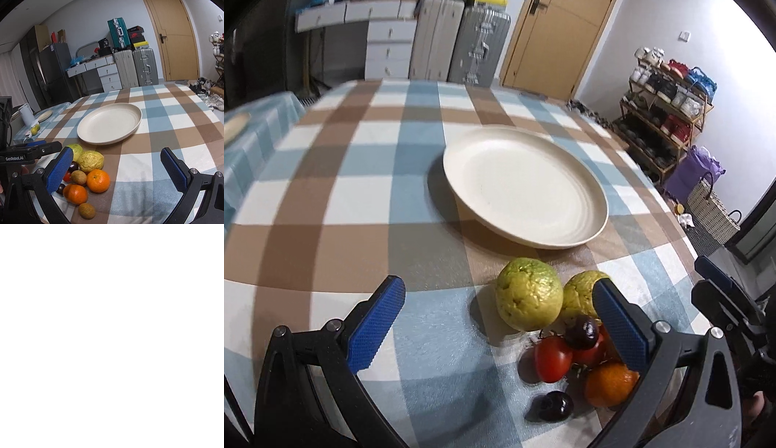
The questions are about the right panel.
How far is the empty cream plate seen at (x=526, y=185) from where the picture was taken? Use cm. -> I'd say 30.3 cm.
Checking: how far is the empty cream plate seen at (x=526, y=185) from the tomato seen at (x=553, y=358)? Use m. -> It's about 0.221 m.
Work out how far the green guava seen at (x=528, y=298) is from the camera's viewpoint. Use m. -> Depth: 0.154 m.
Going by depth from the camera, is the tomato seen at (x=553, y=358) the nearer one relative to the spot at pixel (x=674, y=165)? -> yep
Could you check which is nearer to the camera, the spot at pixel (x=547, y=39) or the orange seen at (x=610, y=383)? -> Pretty sure it's the orange seen at (x=610, y=383).
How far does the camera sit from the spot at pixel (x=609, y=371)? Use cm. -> Roughly 13.8 cm.
